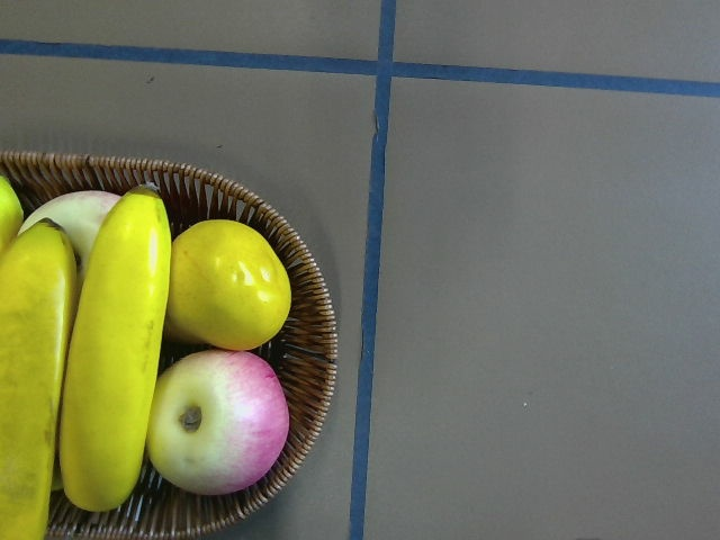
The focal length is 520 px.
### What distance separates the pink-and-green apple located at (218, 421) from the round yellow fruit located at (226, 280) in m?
0.074 meters

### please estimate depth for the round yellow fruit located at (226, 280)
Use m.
0.277 meters

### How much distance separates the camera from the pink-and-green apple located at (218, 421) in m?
0.274 meters

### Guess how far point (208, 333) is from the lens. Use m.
0.288 meters

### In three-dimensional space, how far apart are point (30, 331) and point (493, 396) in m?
0.280 meters

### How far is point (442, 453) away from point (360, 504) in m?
0.067 meters

